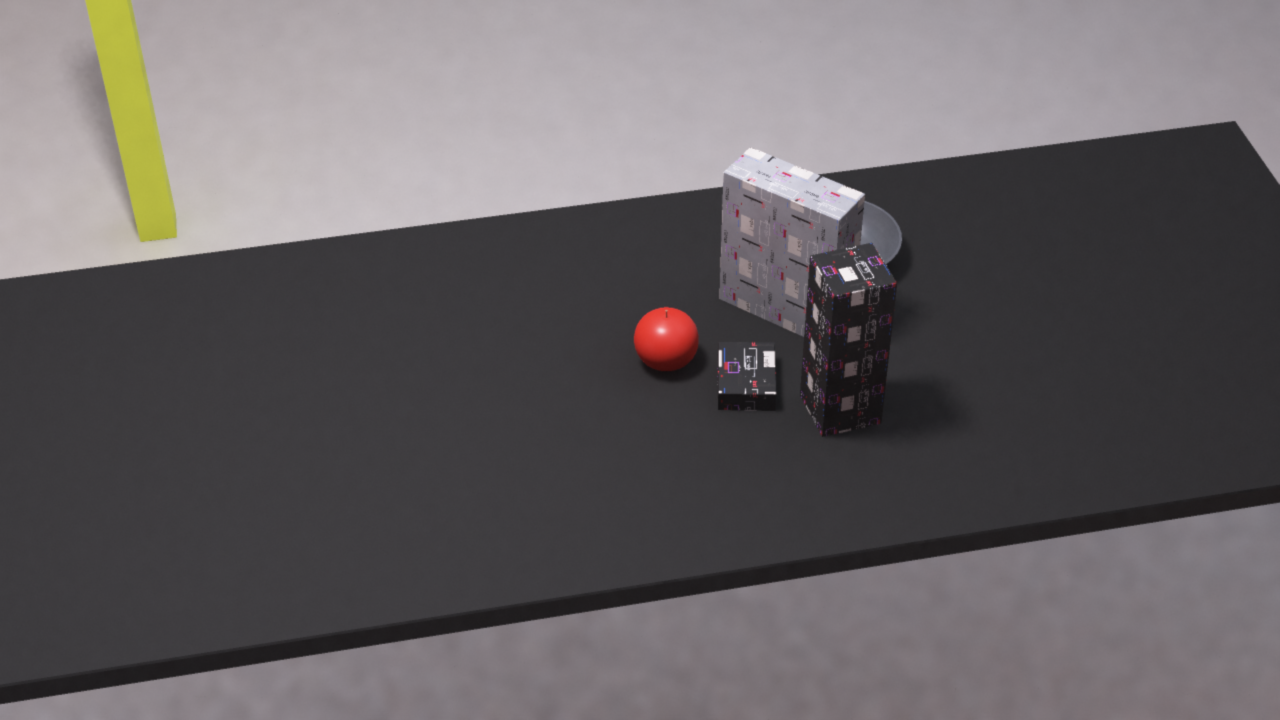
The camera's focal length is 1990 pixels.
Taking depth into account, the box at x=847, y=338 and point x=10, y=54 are 2.73 meters apart.
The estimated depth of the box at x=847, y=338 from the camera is 2.11 meters.
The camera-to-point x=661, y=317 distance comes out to 2.25 meters.
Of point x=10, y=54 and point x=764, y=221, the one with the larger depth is point x=10, y=54.
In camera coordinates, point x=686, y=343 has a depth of 2.25 meters.
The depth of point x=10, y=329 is 2.34 meters.
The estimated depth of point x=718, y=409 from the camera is 2.24 meters.
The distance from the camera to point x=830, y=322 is 2.09 meters.
